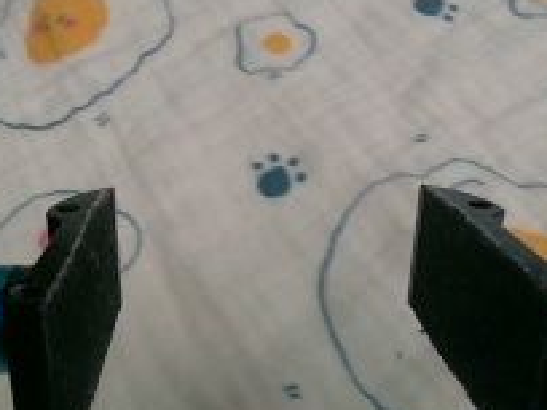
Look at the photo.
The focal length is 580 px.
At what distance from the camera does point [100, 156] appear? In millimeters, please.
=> 180
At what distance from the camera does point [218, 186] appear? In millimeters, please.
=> 171
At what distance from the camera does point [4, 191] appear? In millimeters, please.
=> 175
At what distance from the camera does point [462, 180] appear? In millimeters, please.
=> 167
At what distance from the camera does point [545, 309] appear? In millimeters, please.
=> 72
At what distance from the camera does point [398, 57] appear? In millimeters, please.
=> 195
